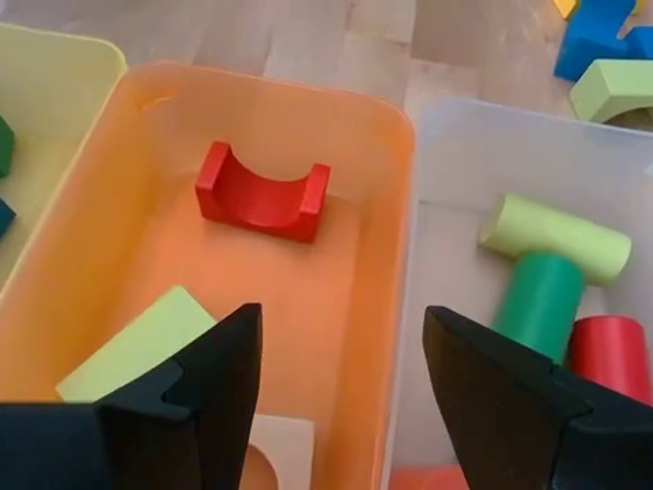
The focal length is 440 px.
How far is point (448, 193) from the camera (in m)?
0.245
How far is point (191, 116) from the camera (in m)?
0.215
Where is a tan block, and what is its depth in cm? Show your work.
Location: (278, 449)
Opposite edges: (259, 451), (312, 455)
Apparent span = sqrt((312 - 259)**2 + (455 - 451)**2) = 53 px
Physical span ~ 1.9 cm
Distance = focal length * physical span / apparent span = 440 * 1.9 / 53 = 15.8 cm
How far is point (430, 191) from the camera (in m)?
0.245
